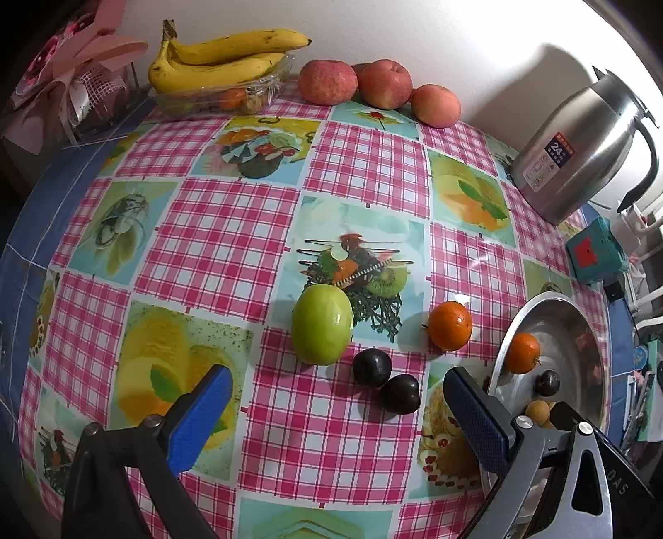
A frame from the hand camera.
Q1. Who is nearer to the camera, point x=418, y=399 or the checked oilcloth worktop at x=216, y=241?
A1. Point x=418, y=399 is closer.

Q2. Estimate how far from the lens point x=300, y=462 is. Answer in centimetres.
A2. Approximately 14.4 centimetres.

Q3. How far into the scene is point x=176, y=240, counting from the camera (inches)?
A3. 7.3 inches, roughly.

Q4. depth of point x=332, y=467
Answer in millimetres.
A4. Close to 146 millimetres.

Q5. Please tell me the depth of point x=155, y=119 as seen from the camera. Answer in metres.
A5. It's 0.237 metres away.

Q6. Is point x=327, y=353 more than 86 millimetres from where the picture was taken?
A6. Yes

